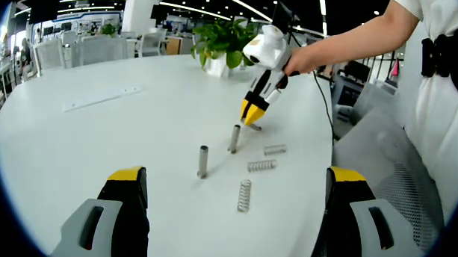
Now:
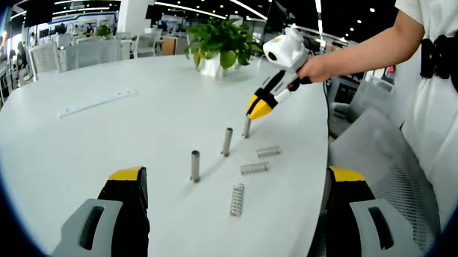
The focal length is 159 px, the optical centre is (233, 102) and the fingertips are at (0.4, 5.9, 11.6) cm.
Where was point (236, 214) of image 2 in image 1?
[243, 210]
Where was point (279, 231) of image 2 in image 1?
[285, 228]
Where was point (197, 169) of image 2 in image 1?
[205, 164]
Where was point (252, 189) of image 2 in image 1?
[258, 186]
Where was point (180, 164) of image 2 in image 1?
[186, 161]
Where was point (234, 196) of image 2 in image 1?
[241, 192]
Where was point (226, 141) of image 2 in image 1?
[233, 138]
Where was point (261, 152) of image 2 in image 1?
[268, 150]
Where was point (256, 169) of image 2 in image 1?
[263, 167]
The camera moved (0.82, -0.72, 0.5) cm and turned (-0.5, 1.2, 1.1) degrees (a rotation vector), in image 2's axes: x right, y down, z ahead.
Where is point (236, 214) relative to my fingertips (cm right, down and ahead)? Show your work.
Same point in image 1: (243, 210)
Lens distortion: too large to triangulate
Depth ≈ 18.0 cm
Right of the camera ≈ 0.5 cm
Down from the camera ≈ 15.5 cm
Offset = (right, down, depth) - fingertips = (0.5, 15.5, 18.0) - (0.4, 5.9, 11.6) = (0.1, 9.6, 6.4) cm
Would closing now pinch that exact spot? no
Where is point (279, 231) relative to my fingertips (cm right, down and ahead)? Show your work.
Same point in image 1: (285, 228)
Lens distortion: too large to triangulate
Depth ≈ 15.7 cm
Right of the camera ≈ 6.4 cm
Down from the camera ≈ 17.7 cm
Offset = (right, down, depth) - fingertips = (6.4, 17.7, 15.7) - (0.4, 5.9, 11.6) = (6.0, 11.8, 4.1) cm
Would closing now pinch that exact spot? no
